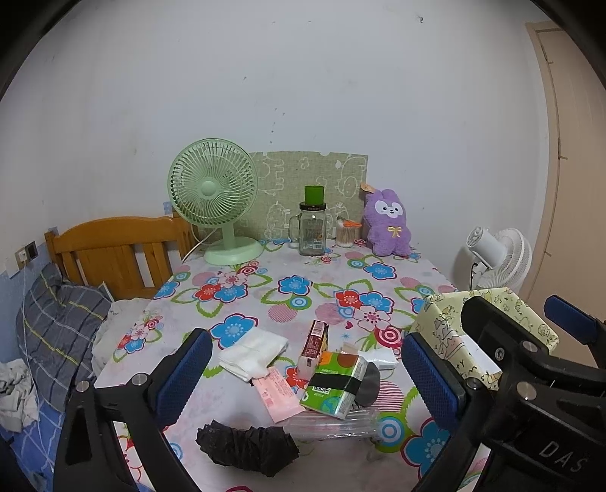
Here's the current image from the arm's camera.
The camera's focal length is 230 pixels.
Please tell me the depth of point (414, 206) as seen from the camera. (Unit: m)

~0.746 m

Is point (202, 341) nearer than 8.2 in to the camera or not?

Yep

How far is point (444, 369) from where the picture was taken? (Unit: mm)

~74 mm

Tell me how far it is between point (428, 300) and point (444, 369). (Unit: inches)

~9.2 in

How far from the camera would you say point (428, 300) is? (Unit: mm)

~281 mm

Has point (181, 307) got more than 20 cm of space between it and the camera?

Yep

